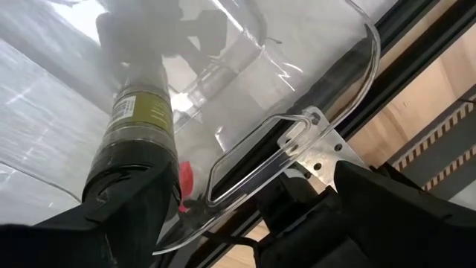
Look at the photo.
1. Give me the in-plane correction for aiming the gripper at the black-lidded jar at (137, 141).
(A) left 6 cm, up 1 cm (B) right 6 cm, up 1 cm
(A) left 6 cm, up 1 cm
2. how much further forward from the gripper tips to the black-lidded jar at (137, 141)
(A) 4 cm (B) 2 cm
(B) 2 cm
